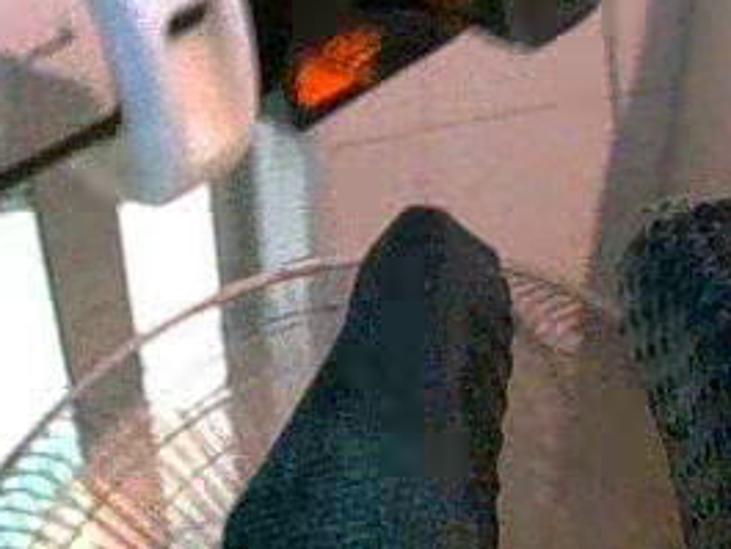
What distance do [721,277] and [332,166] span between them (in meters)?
0.520

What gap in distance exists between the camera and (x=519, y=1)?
0.116 meters

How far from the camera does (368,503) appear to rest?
0.067m

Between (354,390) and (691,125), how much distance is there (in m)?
0.592

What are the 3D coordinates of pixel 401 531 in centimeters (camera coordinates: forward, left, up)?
(6.5, -0.2, -1.4)

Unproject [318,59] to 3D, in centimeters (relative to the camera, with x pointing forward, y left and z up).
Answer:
(13.1, 0.6, 2.6)

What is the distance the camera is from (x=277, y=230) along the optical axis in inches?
26.13

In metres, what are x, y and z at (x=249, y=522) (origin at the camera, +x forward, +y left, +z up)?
(0.070, 0.007, -0.015)

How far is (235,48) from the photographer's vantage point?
0.106 m

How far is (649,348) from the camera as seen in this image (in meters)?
0.092

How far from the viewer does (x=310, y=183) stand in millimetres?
607

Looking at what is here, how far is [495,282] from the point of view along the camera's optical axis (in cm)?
9.9

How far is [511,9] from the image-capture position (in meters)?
0.116

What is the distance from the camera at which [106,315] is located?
0.792 m
